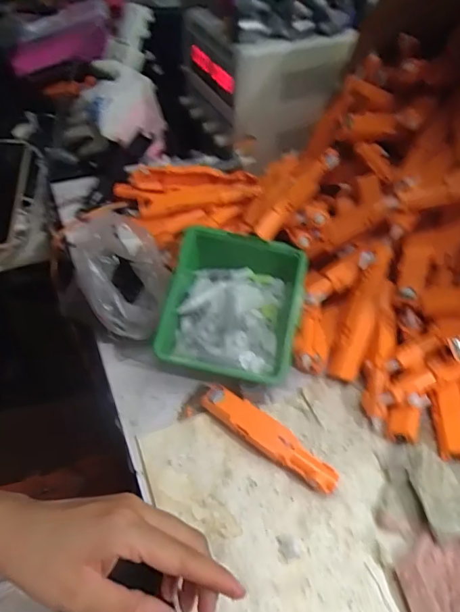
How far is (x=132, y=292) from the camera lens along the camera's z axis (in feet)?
1.389

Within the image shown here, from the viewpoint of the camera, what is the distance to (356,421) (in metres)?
0.409

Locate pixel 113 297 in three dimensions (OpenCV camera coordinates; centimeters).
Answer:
(-9.7, -0.7, 40.1)

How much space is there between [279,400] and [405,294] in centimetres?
14.0

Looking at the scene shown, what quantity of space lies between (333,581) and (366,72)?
0.456 m

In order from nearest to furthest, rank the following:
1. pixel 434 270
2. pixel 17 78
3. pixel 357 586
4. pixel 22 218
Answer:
pixel 357 586, pixel 434 270, pixel 22 218, pixel 17 78

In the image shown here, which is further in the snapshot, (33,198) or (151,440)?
(33,198)

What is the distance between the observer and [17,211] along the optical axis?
0.526m

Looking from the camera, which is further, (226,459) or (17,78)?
(17,78)

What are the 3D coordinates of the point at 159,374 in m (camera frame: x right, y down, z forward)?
(-0.061, 0.059, 0.418)

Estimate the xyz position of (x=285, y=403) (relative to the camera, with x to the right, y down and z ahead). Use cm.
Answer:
(4.8, 8.4, 41.4)

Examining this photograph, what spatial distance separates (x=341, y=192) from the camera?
1.610ft

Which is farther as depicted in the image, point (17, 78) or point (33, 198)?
point (17, 78)

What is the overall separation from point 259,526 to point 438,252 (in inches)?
10.66

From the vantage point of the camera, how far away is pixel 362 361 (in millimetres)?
412

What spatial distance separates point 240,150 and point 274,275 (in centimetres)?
15.5

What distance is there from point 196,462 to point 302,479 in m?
0.083

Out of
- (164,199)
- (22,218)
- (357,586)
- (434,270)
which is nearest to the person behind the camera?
(357,586)

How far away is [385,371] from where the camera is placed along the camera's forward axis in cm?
40.3

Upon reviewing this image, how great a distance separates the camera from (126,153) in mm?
527

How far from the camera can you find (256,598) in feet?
1.087

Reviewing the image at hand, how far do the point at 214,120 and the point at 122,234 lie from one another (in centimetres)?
18.0

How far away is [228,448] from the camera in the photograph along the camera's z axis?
1.268 feet
